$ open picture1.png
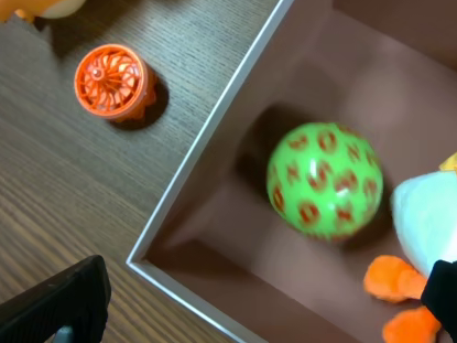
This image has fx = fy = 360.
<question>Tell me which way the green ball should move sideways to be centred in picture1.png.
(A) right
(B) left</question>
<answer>B</answer>
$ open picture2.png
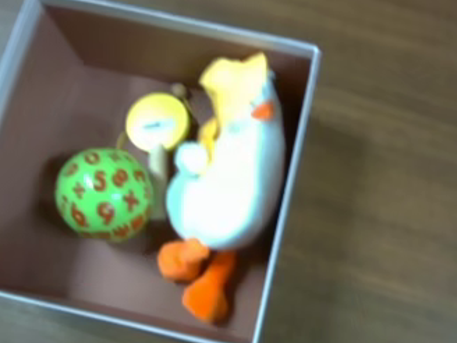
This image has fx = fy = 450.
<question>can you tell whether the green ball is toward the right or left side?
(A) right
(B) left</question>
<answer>B</answer>
